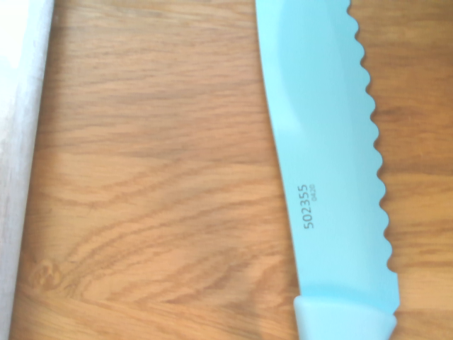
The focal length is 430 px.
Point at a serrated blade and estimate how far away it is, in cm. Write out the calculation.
Location: (325, 142)
Edge pixels: (282, 175), (381, 161)
Span in pixels = √((381 - 282)² + (175 - 161)²) = 100 px
Actual span ≈ 3.4 cm
Distance = focal length × actual span / span in pixels = 430 × 3.4 / 100 = 14.6 cm
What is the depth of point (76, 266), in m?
0.14
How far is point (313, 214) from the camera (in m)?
0.14
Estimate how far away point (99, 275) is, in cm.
14.2
